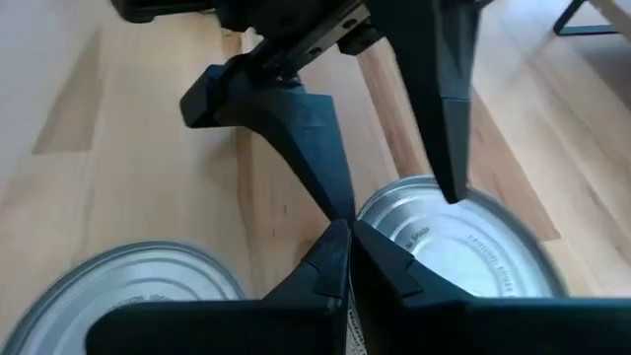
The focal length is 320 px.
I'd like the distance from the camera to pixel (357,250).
8.6 centimeters

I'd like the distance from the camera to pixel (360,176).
19.8 centimeters

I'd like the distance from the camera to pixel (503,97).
24.9 centimeters

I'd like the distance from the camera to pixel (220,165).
19.2 centimeters

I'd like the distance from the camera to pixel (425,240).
13.6 centimeters

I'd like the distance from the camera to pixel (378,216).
13.5 centimeters

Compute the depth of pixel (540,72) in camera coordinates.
27.0 centimeters

